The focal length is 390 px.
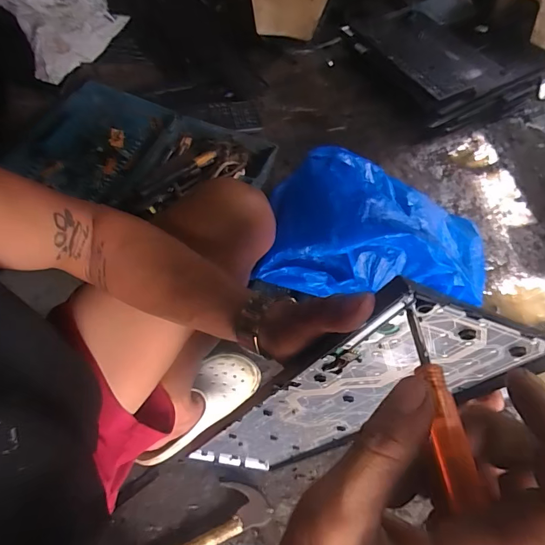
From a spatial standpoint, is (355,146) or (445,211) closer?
(445,211)

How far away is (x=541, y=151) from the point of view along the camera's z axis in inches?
43.96

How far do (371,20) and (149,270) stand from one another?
1.30 metres

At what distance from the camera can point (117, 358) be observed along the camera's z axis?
1.582 ft

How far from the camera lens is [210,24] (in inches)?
54.28

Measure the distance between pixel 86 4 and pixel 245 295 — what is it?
51.54 inches

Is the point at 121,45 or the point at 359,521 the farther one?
the point at 121,45

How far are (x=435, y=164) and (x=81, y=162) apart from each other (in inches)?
38.45

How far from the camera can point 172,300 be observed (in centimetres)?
35.8

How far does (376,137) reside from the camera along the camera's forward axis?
115.1 centimetres

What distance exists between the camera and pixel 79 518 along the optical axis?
374 millimetres

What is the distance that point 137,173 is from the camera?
98.6 cm

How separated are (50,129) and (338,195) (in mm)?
806

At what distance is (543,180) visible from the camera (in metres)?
1.07

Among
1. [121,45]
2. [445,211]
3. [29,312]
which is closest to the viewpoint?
[29,312]

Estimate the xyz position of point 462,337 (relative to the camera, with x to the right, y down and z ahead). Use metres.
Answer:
(0.109, 0.037, 0.228)

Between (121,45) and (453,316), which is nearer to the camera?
(453,316)

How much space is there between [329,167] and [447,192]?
1.295ft

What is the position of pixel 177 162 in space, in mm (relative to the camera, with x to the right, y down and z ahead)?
(-245, -284, 981)

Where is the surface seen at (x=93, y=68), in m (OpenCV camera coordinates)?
(-0.615, -0.700, 1.284)

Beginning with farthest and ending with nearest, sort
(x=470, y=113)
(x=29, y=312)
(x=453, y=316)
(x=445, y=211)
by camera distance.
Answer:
(x=470, y=113) → (x=445, y=211) → (x=29, y=312) → (x=453, y=316)

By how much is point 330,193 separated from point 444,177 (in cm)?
46.5

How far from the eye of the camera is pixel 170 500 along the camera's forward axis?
680 mm
